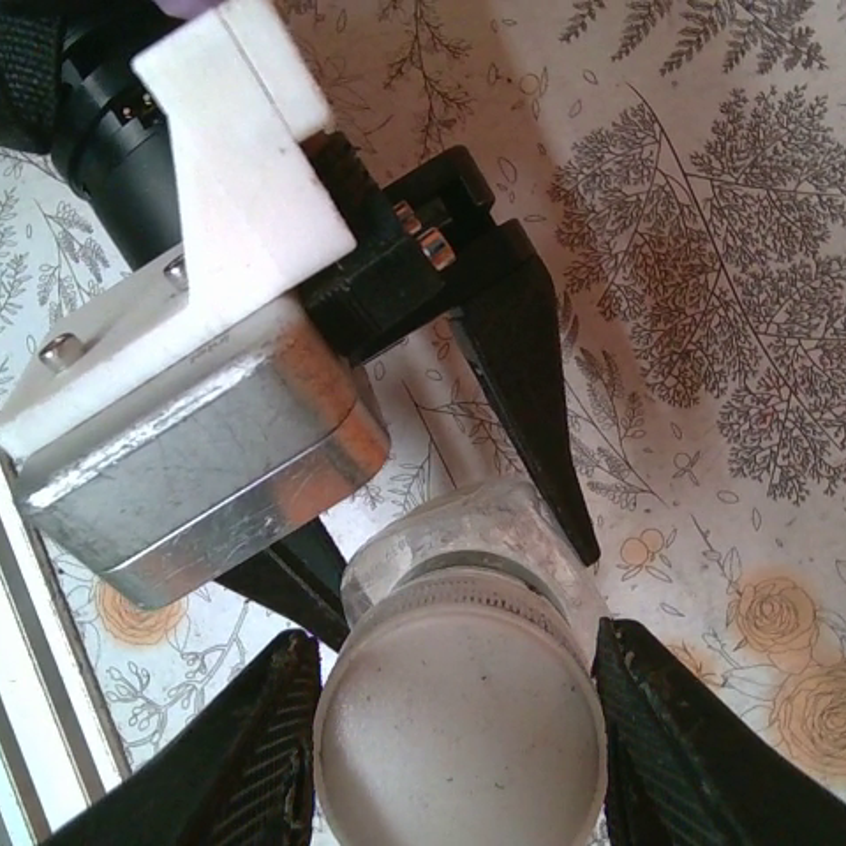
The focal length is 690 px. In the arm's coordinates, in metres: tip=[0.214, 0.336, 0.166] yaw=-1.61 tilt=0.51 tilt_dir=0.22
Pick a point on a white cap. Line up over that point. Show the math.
White cap: pixel (457, 690)
Going straight down, the gripper lands at: (455, 659)
Gap right in the picture: about 0.001 m
Gap up in the picture: about -0.002 m
Picture right, in the arm's axes = (cos(yaw), sin(yaw)) = (cos(-1.61), sin(-1.61)) = (-0.039, -0.999)
Picture up, in the arm's axes = (-sin(yaw), cos(yaw)) = (0.999, -0.039)
Move = gap right * picture right + gap up * picture up = 0.001 * (-0.039, -0.999) + (-0.002) * (0.999, -0.039) = (-0.002, -0.001) m
New position = tip + move = (0.214, 0.336) + (-0.002, -0.001) = (0.212, 0.335) m
Length of the move = sqrt((-0.002)^2 + (-0.001)^2) = 0.002 m
Lined up to begin with (within 0.02 m)? 0.002 < 0.02, so yes
